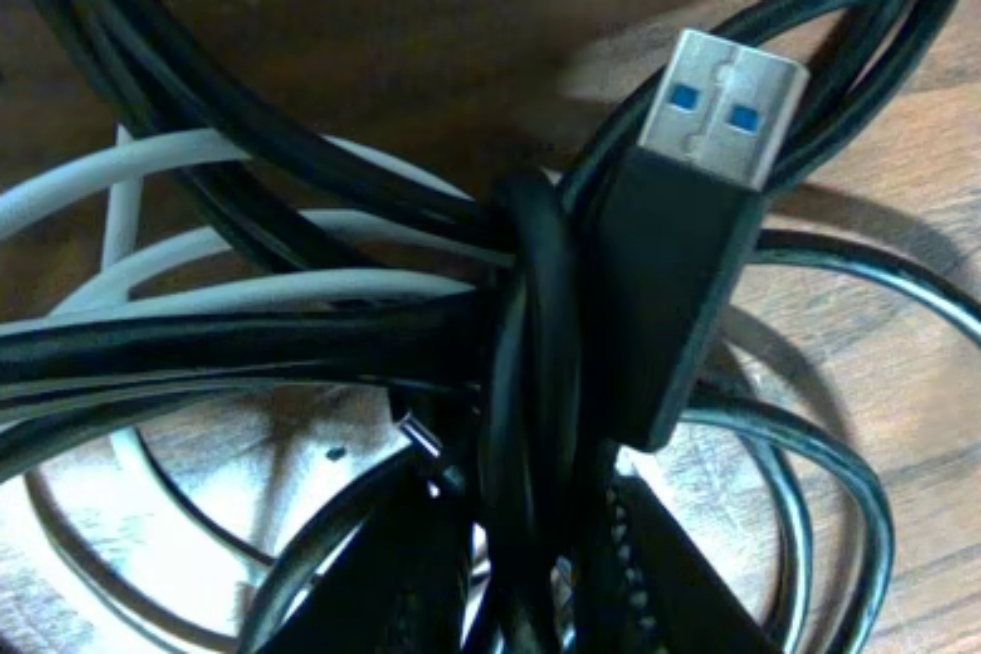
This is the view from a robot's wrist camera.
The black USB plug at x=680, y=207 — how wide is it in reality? around 15 mm
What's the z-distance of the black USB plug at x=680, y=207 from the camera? around 76 mm
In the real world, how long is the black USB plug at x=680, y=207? around 38 mm
